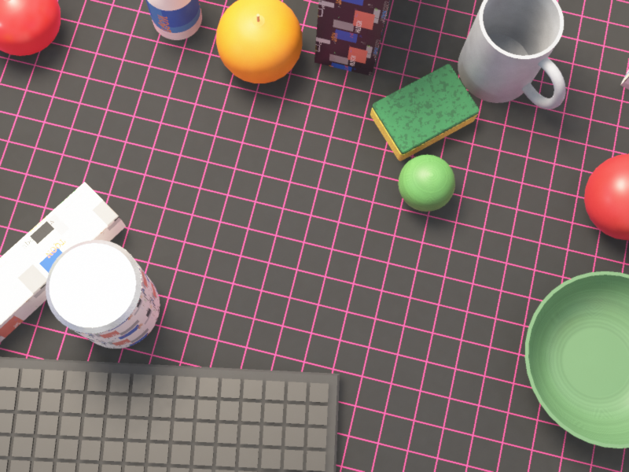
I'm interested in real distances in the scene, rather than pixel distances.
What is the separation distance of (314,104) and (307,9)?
0.328ft

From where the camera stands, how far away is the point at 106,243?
0.69 m

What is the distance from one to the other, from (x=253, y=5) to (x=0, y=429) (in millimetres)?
427

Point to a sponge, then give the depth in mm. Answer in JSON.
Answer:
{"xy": [424, 112], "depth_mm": 811}

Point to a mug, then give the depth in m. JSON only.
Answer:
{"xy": [516, 37], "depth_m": 0.850}

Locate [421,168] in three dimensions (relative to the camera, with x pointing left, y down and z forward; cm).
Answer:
(-9.5, -5.9, 77.3)

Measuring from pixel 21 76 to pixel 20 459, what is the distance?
355mm

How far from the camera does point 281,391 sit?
754mm

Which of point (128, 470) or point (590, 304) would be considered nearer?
point (128, 470)

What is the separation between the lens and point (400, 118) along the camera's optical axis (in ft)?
2.65

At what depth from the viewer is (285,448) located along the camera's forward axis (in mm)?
746

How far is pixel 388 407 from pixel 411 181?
7.87 inches

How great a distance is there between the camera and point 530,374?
0.74 meters

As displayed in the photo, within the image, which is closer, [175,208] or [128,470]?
[128,470]

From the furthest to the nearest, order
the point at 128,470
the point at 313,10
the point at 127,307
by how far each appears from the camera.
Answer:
1. the point at 313,10
2. the point at 128,470
3. the point at 127,307

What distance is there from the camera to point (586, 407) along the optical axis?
30.36 inches

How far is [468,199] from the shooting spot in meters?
0.82

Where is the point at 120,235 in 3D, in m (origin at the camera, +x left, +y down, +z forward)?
(0.177, 0.000, 0.800)

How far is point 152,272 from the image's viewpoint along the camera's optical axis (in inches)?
31.21
